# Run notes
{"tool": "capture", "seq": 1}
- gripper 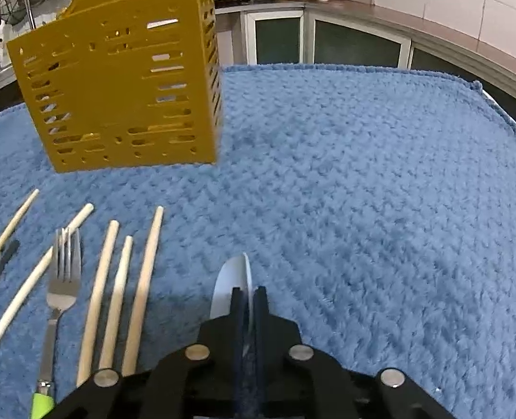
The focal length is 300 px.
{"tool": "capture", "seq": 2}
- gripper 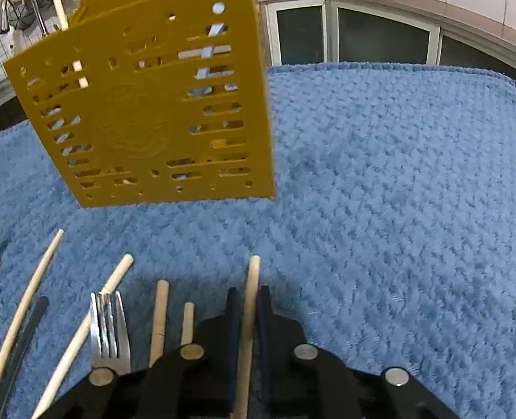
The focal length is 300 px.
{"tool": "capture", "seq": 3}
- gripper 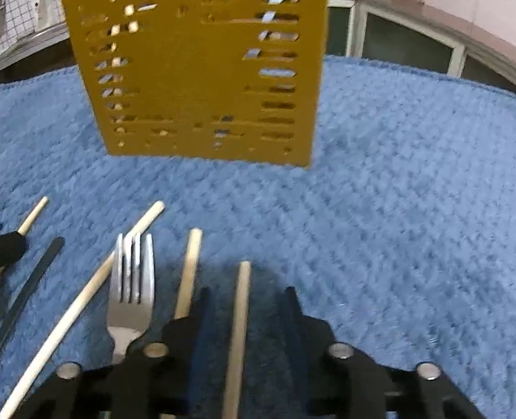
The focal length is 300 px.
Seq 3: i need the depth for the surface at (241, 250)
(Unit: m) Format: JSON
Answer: {"result_m": 0.149}
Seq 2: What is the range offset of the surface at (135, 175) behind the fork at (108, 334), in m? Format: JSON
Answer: {"result_m": 0.049}
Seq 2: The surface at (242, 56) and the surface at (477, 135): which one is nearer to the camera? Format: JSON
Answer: {"result": "surface at (242, 56)"}
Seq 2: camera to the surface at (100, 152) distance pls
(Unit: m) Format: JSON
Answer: {"result_m": 0.164}
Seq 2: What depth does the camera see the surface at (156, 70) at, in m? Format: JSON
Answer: {"result_m": 0.128}
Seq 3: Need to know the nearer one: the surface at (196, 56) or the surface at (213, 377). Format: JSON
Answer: {"result": "surface at (213, 377)"}
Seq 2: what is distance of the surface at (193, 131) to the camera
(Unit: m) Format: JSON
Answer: {"result_m": 0.156}
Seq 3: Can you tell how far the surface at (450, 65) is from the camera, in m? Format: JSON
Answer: {"result_m": 0.759}
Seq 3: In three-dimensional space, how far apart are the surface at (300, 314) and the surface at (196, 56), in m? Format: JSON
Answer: {"result_m": 0.137}
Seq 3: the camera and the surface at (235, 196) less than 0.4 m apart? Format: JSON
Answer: {"result": true}
